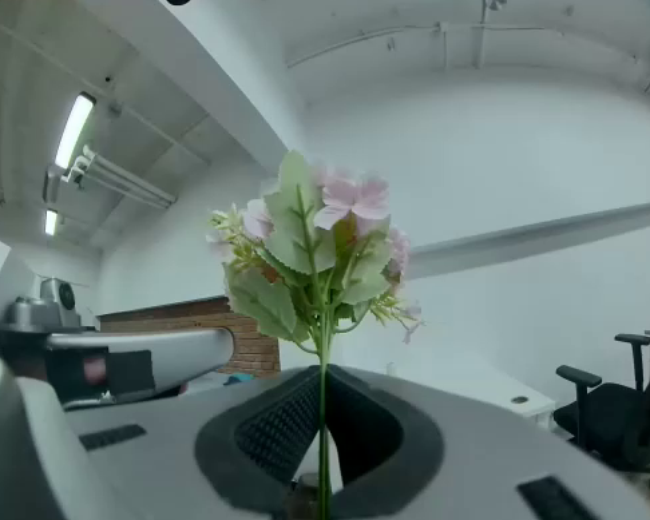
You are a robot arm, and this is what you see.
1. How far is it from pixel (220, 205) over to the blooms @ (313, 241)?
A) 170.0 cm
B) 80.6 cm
A)
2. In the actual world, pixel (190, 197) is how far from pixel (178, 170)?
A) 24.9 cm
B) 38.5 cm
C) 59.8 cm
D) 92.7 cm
B)
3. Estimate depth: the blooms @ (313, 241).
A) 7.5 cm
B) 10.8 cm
B)
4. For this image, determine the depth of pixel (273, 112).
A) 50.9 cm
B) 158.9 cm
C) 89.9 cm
C)
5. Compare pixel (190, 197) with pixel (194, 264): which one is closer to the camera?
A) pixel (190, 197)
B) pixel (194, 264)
B)
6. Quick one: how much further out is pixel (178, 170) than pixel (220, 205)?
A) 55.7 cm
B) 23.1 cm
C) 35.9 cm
B)
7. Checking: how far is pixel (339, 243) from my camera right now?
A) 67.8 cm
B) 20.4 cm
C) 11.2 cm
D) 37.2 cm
C)
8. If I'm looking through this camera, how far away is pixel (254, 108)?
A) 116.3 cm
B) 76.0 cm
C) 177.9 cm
B)
